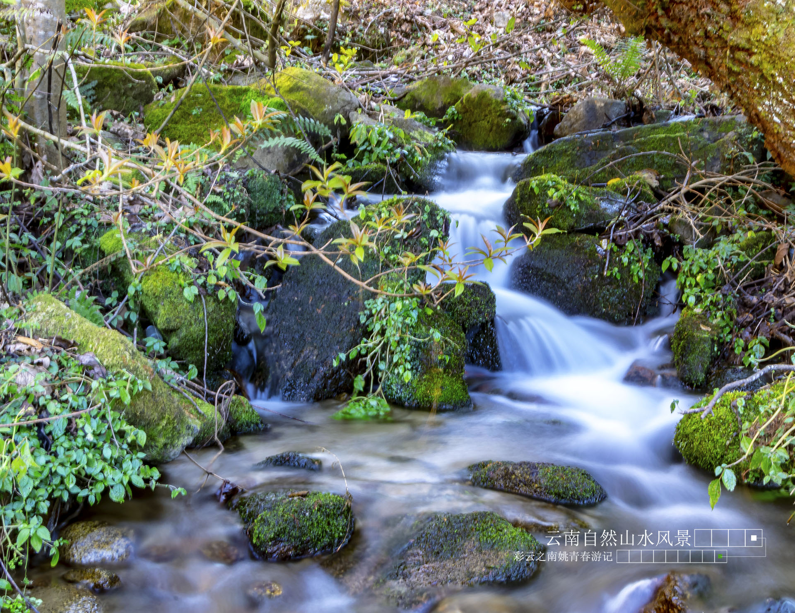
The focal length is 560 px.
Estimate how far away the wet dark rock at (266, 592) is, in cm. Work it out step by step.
Edge pixels: (247, 594), (282, 587)
Real span ≈ 17.9 cm
Span in pixels = √((282 - 247)² + (594 - 587)²) = 36 px
Distance from the camera = focal length × real span / span in pixels = 560 × 17.9 / 36 = 278.4 cm
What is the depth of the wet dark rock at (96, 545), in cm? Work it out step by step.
Edge pixels: (59, 548), (133, 548)
Real span ≈ 37.9 cm
Span in pixels = 133 - 59 = 74 px
Distance from the camera = focal length × real span / span in pixels = 560 × 37.9 / 74 = 286.8 cm
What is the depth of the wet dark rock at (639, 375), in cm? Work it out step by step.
Edge pixels: (627, 371), (657, 380)
Real span ≈ 30.3 cm
Span in pixels = √((657 - 627)² + (380 - 371)²) = 31 px
Distance from the camera = focal length × real span / span in pixels = 560 × 30.3 / 31 = 547.4 cm
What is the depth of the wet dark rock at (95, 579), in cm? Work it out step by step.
Edge pixels: (62, 578), (119, 578)
Real span ≈ 27.5 cm
Span in pixels = 119 - 62 = 57 px
Distance from the camera = focal length × real span / span in pixels = 560 × 27.5 / 57 = 270.2 cm
